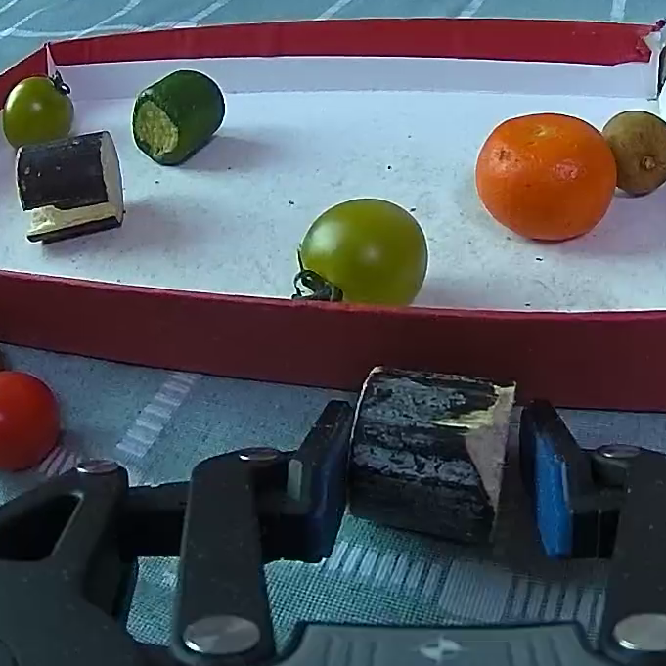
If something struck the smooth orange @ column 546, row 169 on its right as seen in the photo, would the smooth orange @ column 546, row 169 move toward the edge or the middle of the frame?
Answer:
the middle
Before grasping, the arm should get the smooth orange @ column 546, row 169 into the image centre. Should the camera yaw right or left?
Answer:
right
